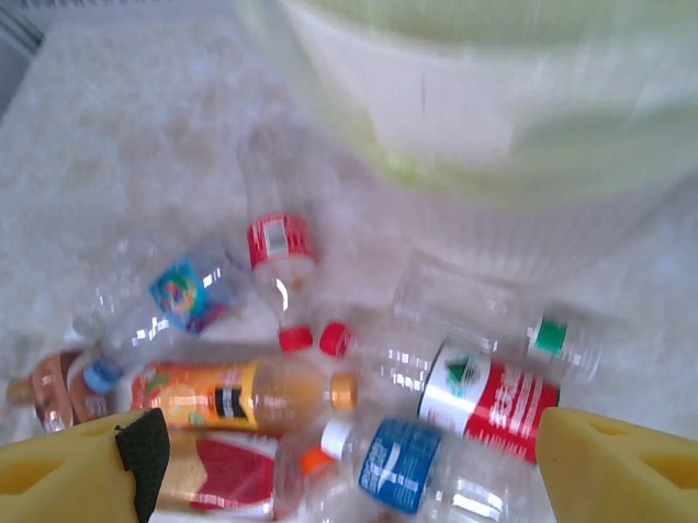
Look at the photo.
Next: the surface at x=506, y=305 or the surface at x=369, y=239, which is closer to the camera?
That's the surface at x=506, y=305.
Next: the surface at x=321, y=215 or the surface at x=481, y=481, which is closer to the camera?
That's the surface at x=481, y=481.
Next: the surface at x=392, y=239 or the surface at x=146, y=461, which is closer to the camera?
That's the surface at x=146, y=461.
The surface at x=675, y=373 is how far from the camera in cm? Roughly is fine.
34 centimetres from the camera.
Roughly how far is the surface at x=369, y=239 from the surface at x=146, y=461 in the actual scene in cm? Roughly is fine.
37 centimetres or so.
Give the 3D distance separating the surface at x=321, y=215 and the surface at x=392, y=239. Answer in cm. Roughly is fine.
It's about 9 centimetres.
